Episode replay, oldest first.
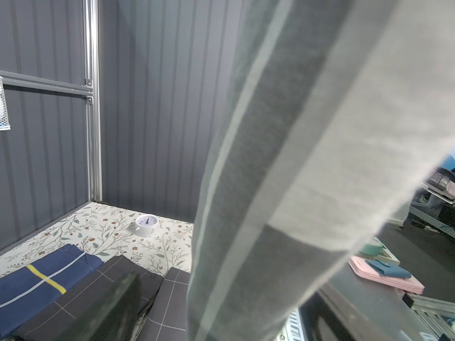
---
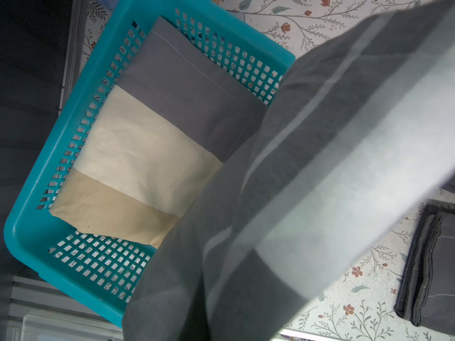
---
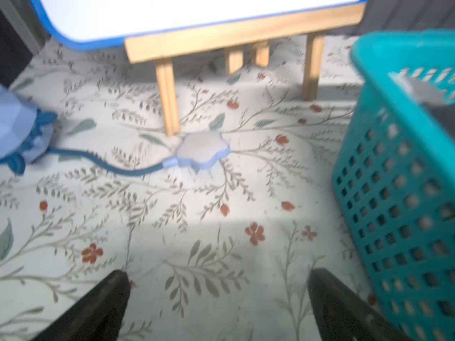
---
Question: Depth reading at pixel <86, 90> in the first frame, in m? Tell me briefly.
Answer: Estimated at 0.725 meters.

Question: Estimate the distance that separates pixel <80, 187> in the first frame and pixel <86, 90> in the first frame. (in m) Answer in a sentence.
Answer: My estimate is 0.383 meters.

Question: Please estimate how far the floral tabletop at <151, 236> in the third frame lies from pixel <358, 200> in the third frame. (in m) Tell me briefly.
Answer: approx 0.161 meters

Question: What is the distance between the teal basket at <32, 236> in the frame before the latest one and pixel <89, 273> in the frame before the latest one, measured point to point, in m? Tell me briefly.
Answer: Roughly 0.088 meters.

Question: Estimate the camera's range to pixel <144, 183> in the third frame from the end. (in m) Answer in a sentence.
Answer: Its depth is about 0.860 meters.

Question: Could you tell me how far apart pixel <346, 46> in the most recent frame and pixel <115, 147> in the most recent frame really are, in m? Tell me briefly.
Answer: About 0.394 meters.

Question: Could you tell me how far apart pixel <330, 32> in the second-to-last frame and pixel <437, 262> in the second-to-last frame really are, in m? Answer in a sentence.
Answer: It's about 0.384 meters.

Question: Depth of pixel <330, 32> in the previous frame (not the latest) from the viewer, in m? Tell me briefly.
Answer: Estimated at 0.322 meters.

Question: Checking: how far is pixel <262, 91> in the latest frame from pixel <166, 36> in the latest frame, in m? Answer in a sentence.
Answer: I'd say 0.148 meters.

